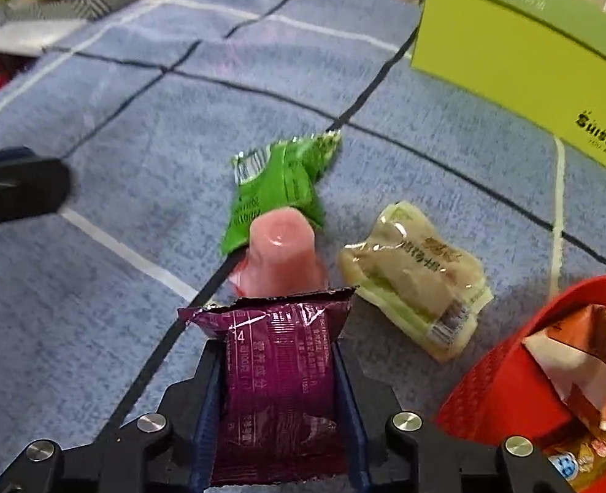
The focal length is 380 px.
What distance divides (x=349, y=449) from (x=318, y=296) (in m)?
0.054

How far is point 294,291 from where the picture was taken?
16.7 centimetres

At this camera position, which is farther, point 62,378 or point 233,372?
point 62,378

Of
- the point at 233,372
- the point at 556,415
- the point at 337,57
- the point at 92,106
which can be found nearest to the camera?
the point at 233,372

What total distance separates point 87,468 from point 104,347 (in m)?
0.111

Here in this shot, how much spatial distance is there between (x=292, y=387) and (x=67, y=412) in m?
0.122

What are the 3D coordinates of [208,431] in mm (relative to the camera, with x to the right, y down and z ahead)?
(-22, 45, 82)

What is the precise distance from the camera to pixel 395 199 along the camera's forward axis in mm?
220

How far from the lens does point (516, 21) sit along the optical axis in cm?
22.8

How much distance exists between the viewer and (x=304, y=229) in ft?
0.514

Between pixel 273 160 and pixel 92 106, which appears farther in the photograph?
pixel 92 106

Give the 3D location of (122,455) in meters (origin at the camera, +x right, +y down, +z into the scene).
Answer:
(-0.037, 0.044, 0.063)

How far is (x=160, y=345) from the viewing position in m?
0.164

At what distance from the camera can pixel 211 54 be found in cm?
30.8

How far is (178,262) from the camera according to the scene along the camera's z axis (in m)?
0.190

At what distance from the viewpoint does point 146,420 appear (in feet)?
0.244

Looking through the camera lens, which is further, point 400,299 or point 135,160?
point 135,160

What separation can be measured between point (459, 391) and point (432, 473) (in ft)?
0.303

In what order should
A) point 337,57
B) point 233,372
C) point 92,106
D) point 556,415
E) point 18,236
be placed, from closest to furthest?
point 233,372
point 556,415
point 18,236
point 92,106
point 337,57

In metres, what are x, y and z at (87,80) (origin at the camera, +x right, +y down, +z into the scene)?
(-0.203, -0.160, 0.292)

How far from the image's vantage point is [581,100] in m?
0.241

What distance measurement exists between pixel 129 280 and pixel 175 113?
0.141 metres

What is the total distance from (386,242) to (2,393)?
21.8 centimetres
